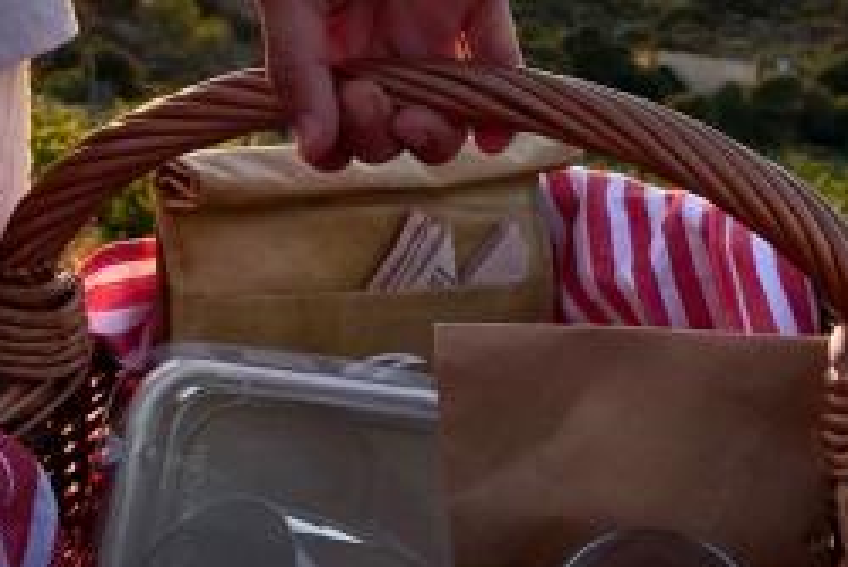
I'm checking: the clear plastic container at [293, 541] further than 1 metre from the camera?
Yes.
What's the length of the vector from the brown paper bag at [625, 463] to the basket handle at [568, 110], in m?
0.17
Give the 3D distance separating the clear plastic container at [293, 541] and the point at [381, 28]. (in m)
0.24
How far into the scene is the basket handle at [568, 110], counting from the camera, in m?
1.47
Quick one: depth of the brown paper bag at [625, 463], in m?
1.55
